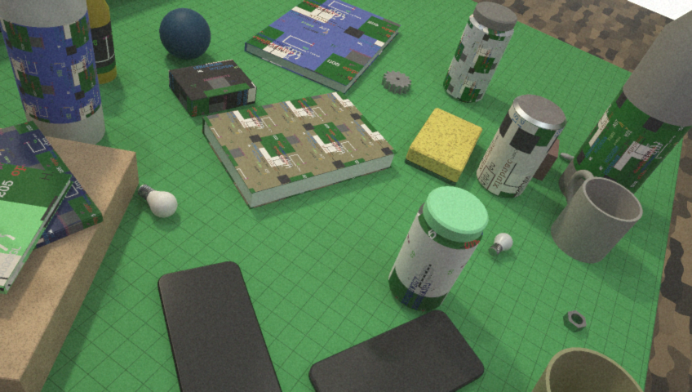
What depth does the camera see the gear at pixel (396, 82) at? Close to 0.78 meters.
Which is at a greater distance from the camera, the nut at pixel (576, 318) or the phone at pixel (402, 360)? The nut is deeper.
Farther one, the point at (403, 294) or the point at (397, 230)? The point at (397, 230) is further.
